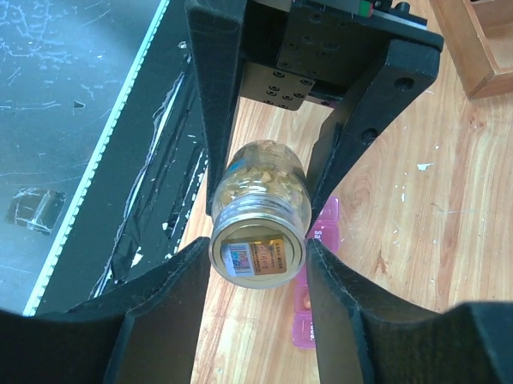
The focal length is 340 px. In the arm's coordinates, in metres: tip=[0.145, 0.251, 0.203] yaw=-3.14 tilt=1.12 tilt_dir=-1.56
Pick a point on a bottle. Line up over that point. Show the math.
Bottle: at (262, 203)
Going straight down, the gripper lands at: (257, 247)
Gap right in the image ≈ 0.002 m
Gap up in the image ≈ 0.015 m
Image right, in the arm's axes = (cos(yaw), sin(yaw)) = (cos(-3.14), sin(-3.14)) = (-1.000, -0.002)
Image up, in the arm's axes = (-sin(yaw), cos(yaw)) = (0.002, -1.000)
Move = gap right × image right + gap up × image up = 0.002 × (-1.000, -0.002) + 0.015 × (0.002, -1.000) = (-0.002, -0.015) m
New position = tip + move = (0.145, 0.251) + (-0.002, -0.015) = (0.143, 0.236) m
Distance to move = √((-0.002)² + (-0.015)²) = 0.015 m
Already lined up (within 0.02 m)? 0.015 < 0.02, so yes
